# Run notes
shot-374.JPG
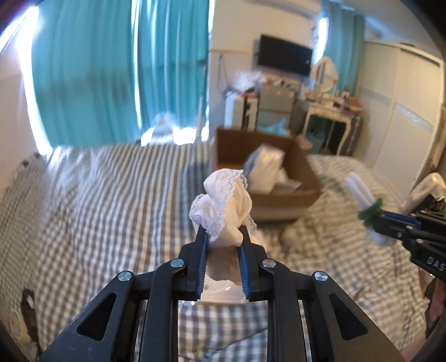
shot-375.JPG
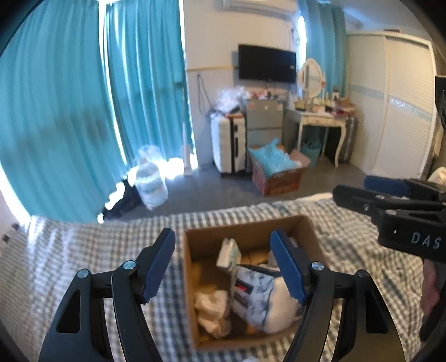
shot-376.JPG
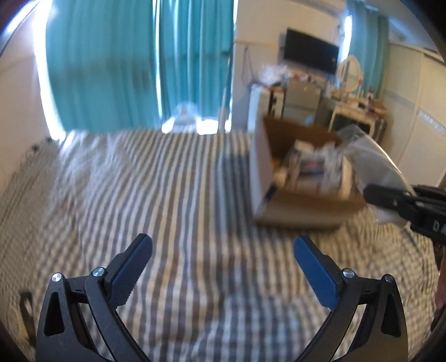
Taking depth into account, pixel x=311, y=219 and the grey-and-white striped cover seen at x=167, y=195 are 0.254 m apart.
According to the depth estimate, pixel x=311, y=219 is 0.249 m from the camera.
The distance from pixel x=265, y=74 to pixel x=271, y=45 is 0.439 m.
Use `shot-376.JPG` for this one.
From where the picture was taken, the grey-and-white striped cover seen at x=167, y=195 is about 0.309 m away.
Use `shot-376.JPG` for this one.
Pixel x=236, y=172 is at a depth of 0.342 m.
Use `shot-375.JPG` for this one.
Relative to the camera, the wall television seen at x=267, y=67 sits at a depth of 1.482 m.
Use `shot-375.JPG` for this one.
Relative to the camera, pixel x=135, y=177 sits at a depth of 1.339 m.
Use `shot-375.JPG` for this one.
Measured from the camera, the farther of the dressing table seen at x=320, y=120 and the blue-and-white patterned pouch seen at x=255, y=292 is the dressing table.
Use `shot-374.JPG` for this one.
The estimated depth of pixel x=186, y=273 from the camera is 0.074 m.
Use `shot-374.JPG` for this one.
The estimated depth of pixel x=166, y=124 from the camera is 1.442 m.
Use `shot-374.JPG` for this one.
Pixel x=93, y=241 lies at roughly 0.258 m from the camera.
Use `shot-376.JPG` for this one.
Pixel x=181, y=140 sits 0.434 m from the camera.
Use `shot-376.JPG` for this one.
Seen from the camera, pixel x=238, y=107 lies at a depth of 1.890 m.
